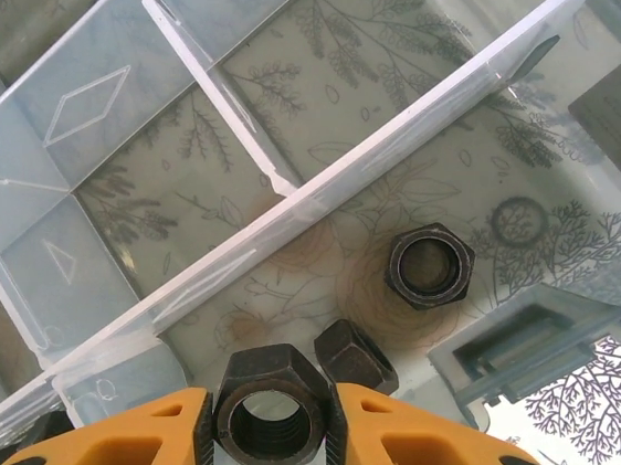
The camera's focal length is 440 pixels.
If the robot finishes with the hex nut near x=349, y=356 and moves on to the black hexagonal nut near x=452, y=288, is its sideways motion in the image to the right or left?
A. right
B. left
A.
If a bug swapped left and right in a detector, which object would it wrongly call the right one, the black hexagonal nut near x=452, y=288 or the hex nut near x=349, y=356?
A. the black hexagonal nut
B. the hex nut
B.
